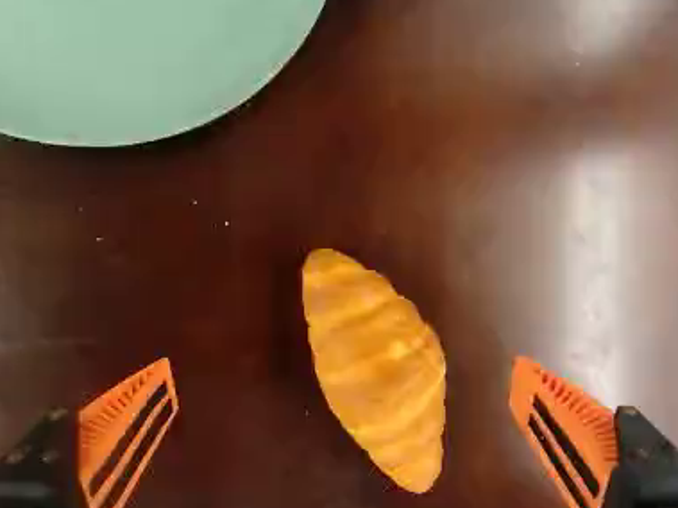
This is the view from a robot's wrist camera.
Taking depth into account, the croissant @ [378, 376] and pixel [18, 344] are 19 cm apart.
Measured from the camera, pixel [365, 474] is 25 cm away.
From where the picture was taken, the croissant @ [378, 376] is about 21 cm away.
Measured in 3D, the distance from pixel [589, 263] to pixel [349, 31] is 20 cm.
The z-distance from the camera to pixel [364, 208] is 25 cm.
From the lens, pixel [349, 31] is about 25 cm away.
Straight-line distance, pixel [365, 474] to pixel [364, 208]: 16 cm.
The estimated depth of pixel [589, 263] from the camera is 27 cm.
